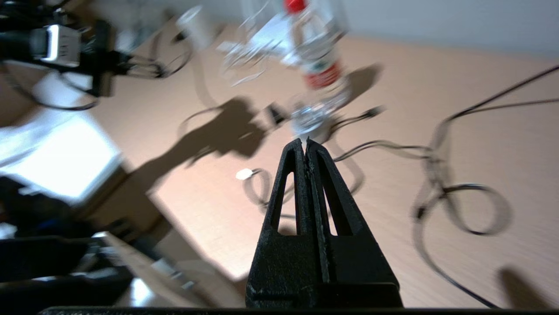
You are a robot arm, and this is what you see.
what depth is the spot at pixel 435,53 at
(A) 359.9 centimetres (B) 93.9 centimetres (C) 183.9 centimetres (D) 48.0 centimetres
(D)
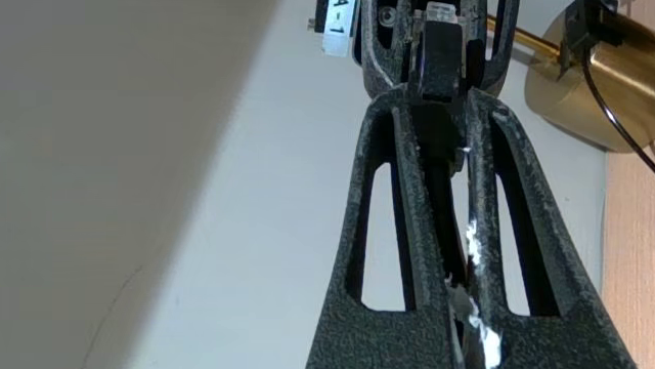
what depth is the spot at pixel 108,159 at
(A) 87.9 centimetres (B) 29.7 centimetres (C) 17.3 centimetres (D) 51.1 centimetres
(D)
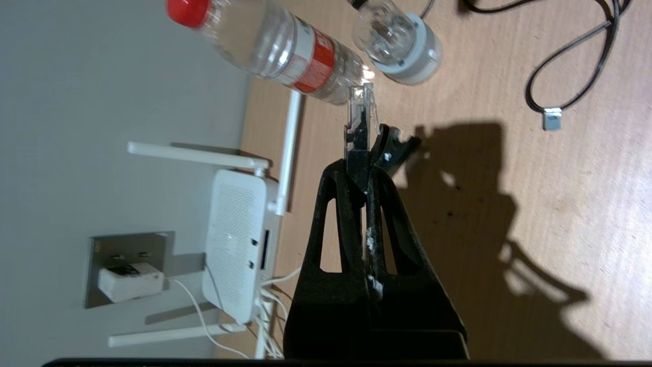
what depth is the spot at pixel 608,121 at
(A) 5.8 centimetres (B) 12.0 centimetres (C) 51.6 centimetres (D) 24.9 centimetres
(D)
